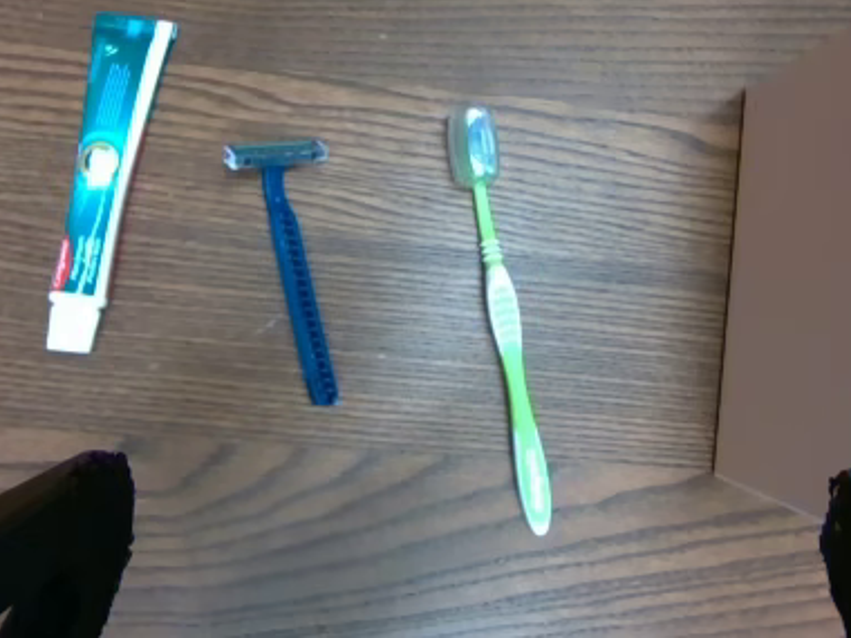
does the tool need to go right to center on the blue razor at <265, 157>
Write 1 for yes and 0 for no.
0
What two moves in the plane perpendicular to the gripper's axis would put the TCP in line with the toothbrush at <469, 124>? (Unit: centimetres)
You'd move 0.2 cm left and 2.2 cm down.
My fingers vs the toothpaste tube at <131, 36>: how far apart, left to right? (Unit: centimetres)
It comes to 14.7 cm left.
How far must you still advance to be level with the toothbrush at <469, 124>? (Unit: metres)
Around 0.232 m forward.
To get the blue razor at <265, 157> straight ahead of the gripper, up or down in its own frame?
Shift down.
